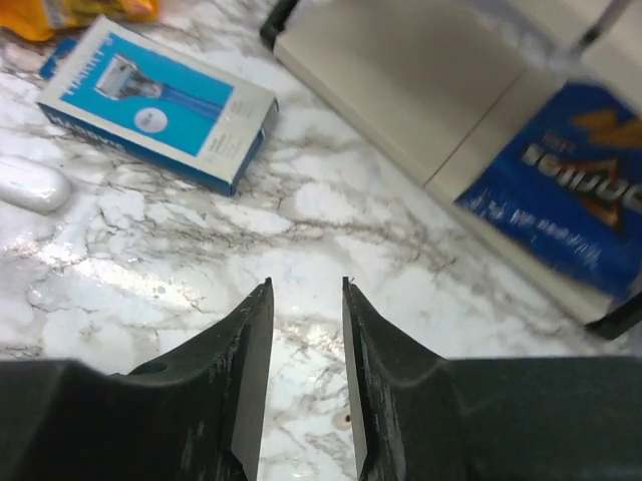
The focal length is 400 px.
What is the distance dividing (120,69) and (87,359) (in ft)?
0.89

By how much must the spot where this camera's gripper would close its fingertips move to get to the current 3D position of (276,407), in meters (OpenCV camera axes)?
(-0.036, 0.126, 0.198)

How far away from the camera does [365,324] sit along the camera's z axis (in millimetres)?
103

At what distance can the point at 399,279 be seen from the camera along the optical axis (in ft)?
1.34

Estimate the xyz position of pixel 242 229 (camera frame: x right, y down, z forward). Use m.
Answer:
(-0.080, -0.012, 0.388)

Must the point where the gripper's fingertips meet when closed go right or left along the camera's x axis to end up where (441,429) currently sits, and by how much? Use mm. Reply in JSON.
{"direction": "right", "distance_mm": 18}

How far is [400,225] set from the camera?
427mm

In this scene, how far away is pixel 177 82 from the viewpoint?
38.8 cm

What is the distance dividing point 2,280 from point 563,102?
0.62 metres

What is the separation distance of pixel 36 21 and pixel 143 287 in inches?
10.83

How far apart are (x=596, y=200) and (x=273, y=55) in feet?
1.25

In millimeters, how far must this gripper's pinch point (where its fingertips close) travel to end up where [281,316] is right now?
231

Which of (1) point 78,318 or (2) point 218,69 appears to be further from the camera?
(2) point 218,69

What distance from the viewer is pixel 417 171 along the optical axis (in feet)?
1.41

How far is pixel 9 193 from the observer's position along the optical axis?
0.33 m

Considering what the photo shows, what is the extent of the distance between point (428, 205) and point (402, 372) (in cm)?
39.1

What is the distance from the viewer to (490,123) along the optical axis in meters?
0.47

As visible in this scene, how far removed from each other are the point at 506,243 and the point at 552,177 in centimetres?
8.5

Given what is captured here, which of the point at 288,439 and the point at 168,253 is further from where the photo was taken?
the point at 168,253

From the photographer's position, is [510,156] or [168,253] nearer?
[168,253]

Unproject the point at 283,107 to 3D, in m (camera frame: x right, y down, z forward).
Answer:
(-0.045, -0.151, 0.439)

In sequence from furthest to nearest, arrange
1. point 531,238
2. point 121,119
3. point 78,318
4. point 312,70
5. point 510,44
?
point 510,44, point 312,70, point 531,238, point 121,119, point 78,318

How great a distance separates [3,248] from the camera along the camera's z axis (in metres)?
0.34

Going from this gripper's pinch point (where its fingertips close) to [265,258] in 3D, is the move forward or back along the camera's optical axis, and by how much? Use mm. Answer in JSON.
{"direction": "forward", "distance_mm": 236}

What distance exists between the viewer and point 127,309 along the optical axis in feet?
1.13

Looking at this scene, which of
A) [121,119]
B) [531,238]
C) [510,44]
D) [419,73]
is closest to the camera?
[121,119]

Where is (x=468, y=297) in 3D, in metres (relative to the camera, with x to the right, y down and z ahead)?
(0.155, 0.058, 0.419)
